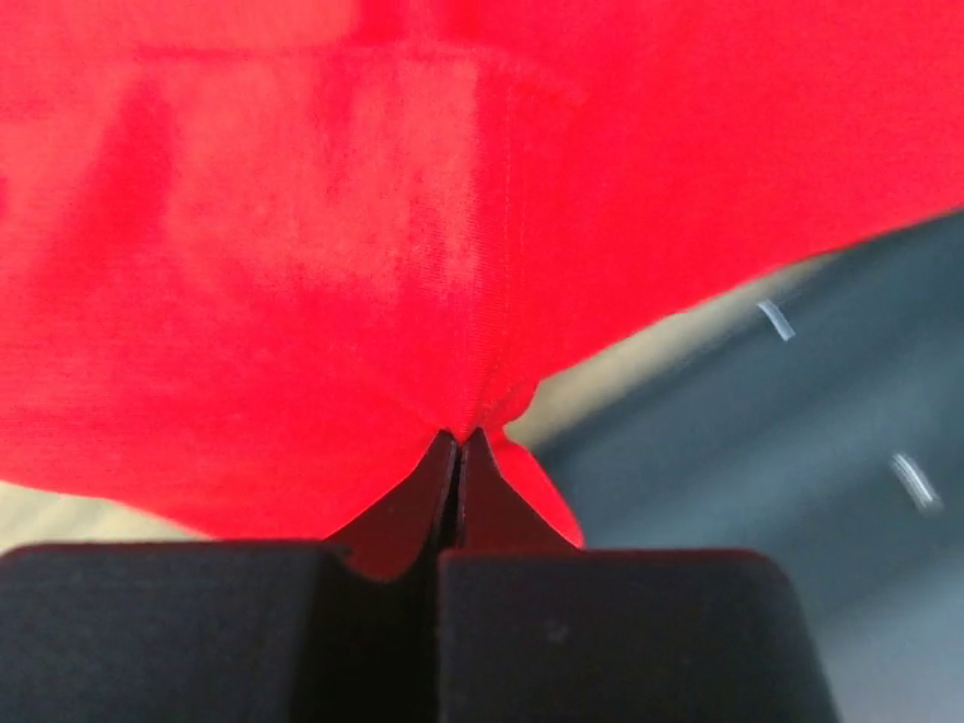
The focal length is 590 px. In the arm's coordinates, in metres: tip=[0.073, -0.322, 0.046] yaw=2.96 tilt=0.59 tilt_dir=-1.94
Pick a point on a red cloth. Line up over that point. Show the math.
Red cloth: pixel (312, 232)
Going straight down, the gripper lands at: (452, 401)
Offset right in the image ≈ -0.040 m
Offset up in the image ≈ 0.050 m
Image right, in the arm's axes = (cos(yaw), sin(yaw)) = (cos(2.96), sin(2.96)) = (-0.984, 0.181)
Image up, in the arm's axes = (-sin(yaw), cos(yaw)) = (-0.181, -0.984)
Move = offset right × image right + offset up × image up = -0.040 × (-0.984, 0.181) + 0.050 × (-0.181, -0.984) = (0.030, -0.056) m
Goal = tip + move = (0.073, -0.322) + (0.030, -0.056) = (0.103, -0.378) m
Distance to move = √(0.030² + (-0.056)²) = 0.064 m
Lined up already (within 0.02 m)? 0.064 ≥ 0.02, so no
